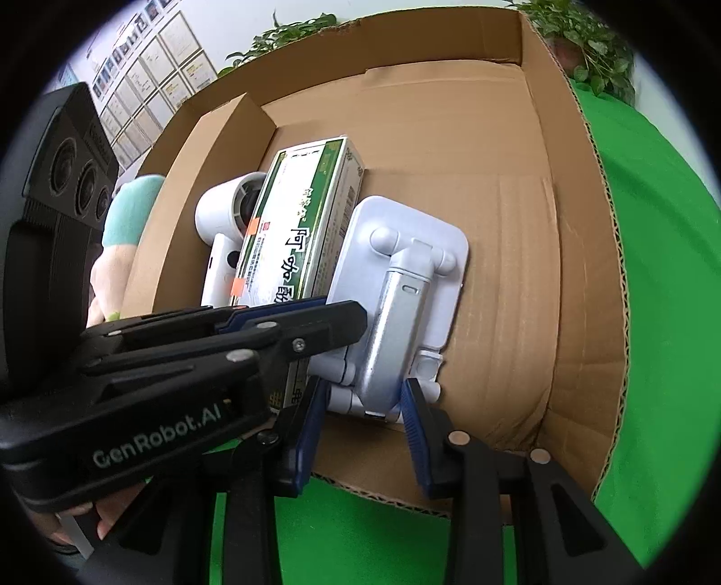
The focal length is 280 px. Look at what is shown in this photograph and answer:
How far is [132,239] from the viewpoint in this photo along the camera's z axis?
0.197 metres

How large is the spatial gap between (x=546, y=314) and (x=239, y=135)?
0.959 feet

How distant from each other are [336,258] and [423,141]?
0.435 ft

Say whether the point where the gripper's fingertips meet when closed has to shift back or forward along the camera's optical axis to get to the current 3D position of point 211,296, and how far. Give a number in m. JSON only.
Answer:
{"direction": "forward", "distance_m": 0.049}

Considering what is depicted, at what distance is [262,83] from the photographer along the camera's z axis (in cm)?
26.3

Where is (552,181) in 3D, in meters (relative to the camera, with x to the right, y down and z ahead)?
(0.137, -0.092, 0.150)

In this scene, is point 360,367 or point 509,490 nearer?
point 509,490

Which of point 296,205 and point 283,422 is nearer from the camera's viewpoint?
point 283,422

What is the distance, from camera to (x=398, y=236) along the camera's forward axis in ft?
0.473

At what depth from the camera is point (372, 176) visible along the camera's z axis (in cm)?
20.1

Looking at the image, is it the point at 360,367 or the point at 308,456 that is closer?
the point at 308,456

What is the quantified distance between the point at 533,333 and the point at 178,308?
0.249 meters

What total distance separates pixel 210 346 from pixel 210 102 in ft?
1.399

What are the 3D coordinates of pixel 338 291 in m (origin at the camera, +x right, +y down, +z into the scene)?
(-0.013, -0.009, 0.145)

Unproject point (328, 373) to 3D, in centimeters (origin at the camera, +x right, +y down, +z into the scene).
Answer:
(-1.7, 3.2, 13.4)

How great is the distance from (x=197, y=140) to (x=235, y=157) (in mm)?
57

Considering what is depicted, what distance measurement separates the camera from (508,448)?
12.5 cm

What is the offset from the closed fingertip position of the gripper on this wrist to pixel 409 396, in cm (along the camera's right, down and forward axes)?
(1.9, 0.2, -1.6)

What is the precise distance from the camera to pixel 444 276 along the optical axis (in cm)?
15.1

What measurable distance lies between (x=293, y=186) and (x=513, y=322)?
6.45 inches

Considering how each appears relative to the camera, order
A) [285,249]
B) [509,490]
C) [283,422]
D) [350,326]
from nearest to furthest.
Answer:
[509,490] → [283,422] → [350,326] → [285,249]

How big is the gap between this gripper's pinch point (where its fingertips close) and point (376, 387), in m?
0.006

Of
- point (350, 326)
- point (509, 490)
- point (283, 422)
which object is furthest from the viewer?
point (350, 326)

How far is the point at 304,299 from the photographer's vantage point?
0.442ft

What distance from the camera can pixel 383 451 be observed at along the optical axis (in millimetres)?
118

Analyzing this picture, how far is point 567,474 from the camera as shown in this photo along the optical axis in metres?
0.055

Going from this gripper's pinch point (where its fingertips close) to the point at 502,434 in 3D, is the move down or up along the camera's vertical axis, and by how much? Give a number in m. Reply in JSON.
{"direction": "down", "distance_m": 0.034}
